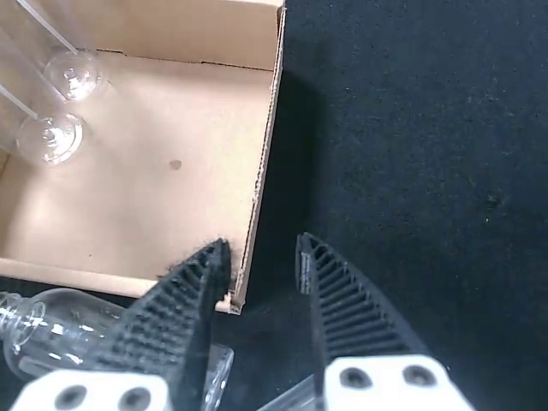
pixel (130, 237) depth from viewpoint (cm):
21.2
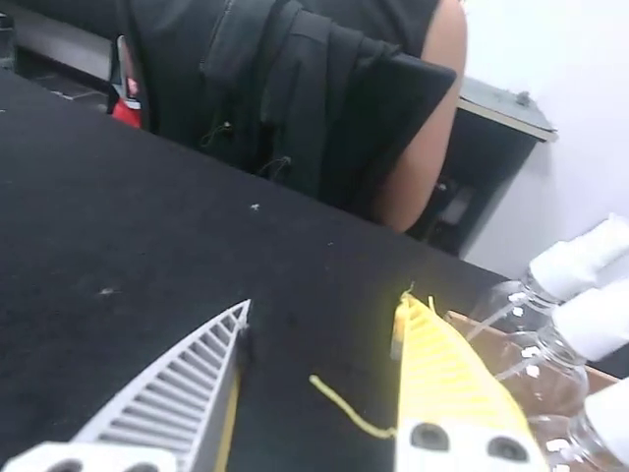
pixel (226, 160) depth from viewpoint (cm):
54.9
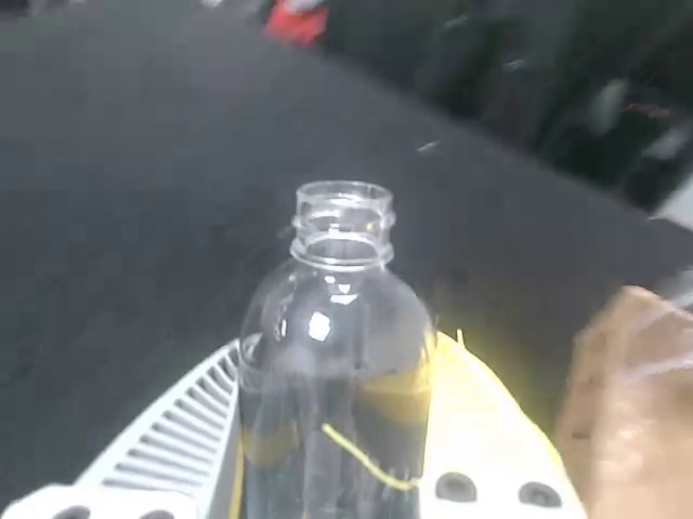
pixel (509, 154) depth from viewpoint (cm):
42.2
